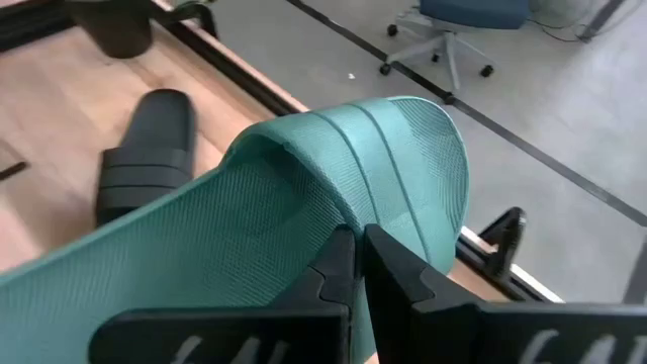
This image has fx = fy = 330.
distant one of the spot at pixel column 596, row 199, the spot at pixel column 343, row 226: The spot at pixel column 596, row 199
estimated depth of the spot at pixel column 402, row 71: 205 cm
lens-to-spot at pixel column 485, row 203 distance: 157 cm
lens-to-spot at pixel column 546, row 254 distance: 147 cm
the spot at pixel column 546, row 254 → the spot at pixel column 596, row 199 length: 52 cm
